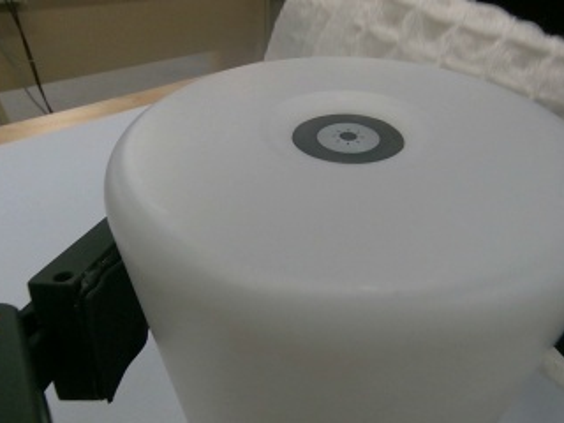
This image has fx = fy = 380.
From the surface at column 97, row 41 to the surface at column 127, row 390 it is 1.56 m.
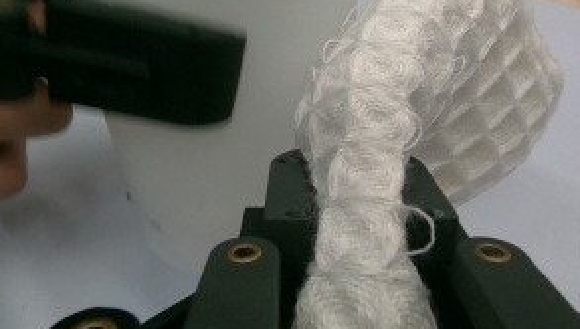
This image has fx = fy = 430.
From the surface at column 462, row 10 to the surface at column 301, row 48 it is 0.05 m.
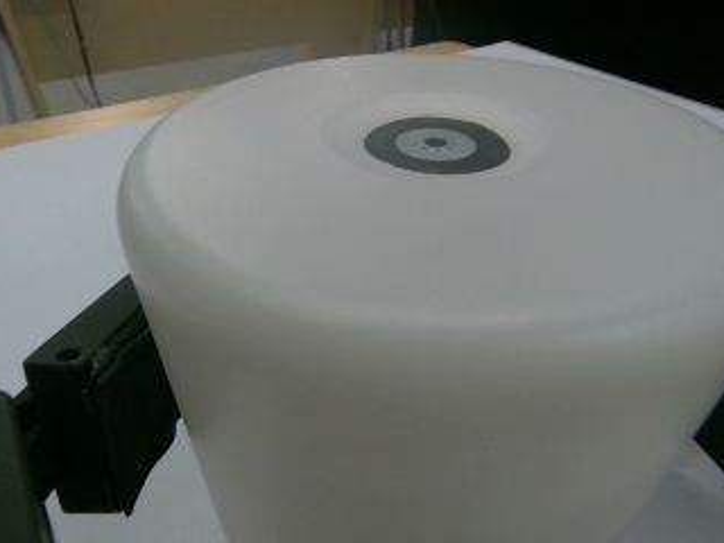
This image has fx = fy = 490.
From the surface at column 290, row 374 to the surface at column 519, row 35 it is 1.25 m.
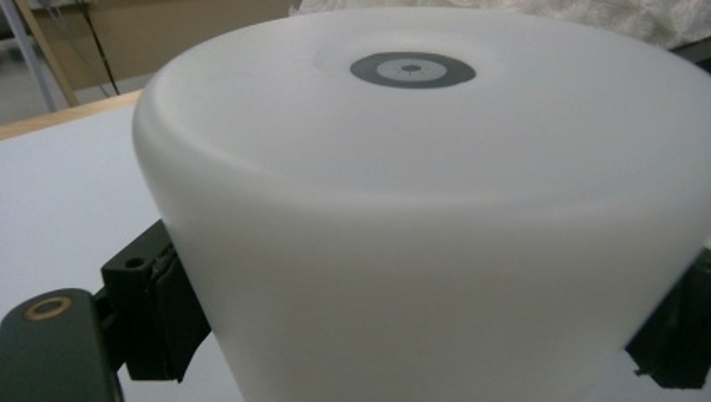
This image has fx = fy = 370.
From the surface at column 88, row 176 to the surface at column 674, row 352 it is 0.31 m.
